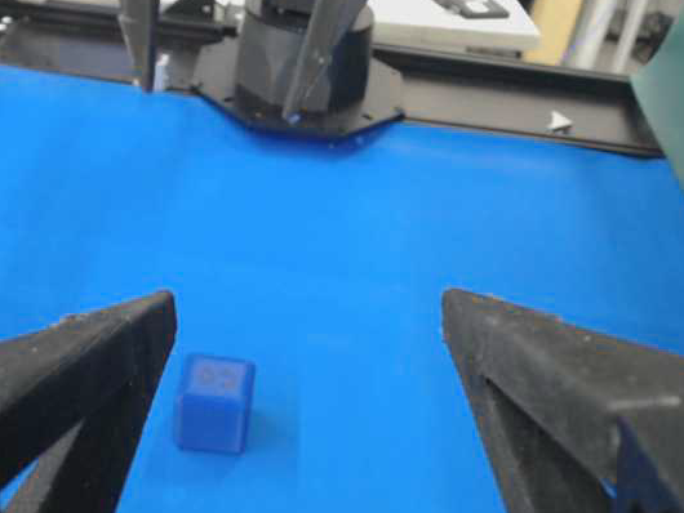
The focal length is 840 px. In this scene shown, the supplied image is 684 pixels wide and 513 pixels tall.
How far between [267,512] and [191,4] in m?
0.647

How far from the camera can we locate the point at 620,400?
91 mm

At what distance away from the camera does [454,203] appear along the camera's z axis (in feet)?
2.311

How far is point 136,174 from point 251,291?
0.526 feet

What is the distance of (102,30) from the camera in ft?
2.925

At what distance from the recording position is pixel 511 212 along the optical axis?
707mm

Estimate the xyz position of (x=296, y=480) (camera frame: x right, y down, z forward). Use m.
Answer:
(-0.025, 0.124, 0.464)

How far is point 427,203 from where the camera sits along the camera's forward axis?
698 millimetres

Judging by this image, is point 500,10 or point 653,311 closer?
point 653,311

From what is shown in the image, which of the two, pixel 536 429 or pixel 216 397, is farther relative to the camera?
pixel 216 397

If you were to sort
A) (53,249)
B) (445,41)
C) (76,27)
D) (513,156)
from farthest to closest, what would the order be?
(445,41) → (76,27) → (513,156) → (53,249)

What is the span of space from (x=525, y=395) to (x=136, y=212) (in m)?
0.546

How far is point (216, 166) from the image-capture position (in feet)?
2.277

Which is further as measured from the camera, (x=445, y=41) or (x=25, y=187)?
(x=445, y=41)

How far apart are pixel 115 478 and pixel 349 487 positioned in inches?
13.98

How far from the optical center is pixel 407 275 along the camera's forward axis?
621mm

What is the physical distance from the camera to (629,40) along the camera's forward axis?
236.4cm

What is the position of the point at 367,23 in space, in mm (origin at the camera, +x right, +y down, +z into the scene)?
(22, -207, 749)

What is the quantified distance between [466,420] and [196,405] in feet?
0.572

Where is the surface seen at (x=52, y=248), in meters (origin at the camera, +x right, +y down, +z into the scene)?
(-0.202, -0.006, 0.582)

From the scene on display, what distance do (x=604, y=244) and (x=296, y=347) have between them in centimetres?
29.3

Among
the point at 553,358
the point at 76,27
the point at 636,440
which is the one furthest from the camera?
the point at 76,27

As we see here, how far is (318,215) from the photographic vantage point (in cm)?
66.2
